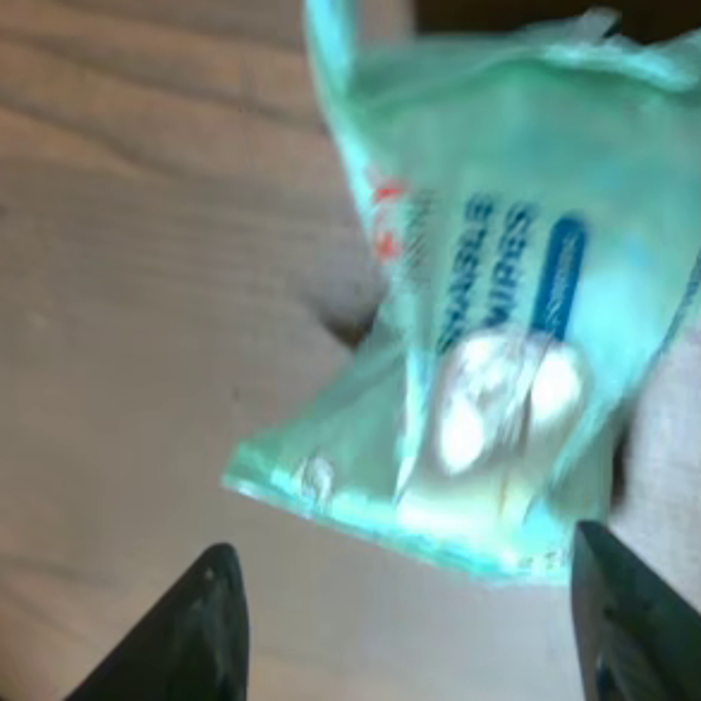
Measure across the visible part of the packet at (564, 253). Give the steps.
Physical size ≈ 9.2 cm
Opposite edges: (509, 577), (606, 13)
Size in pixels = √((606 − 509)² + (577 − 13)²) = 572 px
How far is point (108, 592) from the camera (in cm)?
31.3
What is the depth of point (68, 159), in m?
0.186
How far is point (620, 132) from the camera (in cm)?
10.7
